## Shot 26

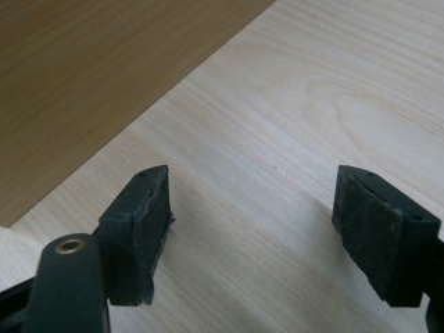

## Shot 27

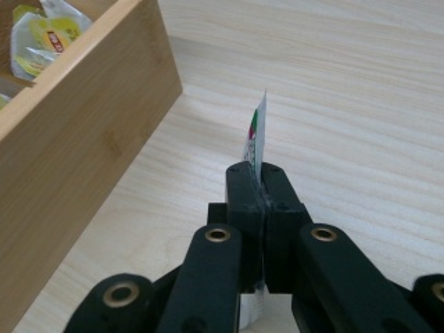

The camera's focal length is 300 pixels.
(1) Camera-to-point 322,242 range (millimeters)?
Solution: Estimated at 66 mm.
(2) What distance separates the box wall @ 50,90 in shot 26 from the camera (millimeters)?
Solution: It's roughly 93 mm from the lens.
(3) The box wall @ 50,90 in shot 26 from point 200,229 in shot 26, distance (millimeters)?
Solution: About 66 mm apart.
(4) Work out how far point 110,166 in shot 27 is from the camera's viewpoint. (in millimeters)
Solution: Approximately 173 mm.
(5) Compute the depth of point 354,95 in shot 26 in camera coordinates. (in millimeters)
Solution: About 134 mm from the camera.
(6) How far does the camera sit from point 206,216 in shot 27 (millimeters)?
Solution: That's 167 mm.
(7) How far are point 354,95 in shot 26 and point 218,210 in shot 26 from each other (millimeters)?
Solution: Somewhere around 81 mm.
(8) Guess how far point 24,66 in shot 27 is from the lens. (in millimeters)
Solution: That's 168 mm.
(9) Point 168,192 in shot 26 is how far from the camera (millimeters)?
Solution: Somewhere near 107 mm.
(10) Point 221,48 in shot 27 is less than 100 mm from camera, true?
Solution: nope
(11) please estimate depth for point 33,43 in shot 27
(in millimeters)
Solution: Roughly 184 mm.
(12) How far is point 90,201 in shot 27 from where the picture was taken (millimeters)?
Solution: Around 168 mm.
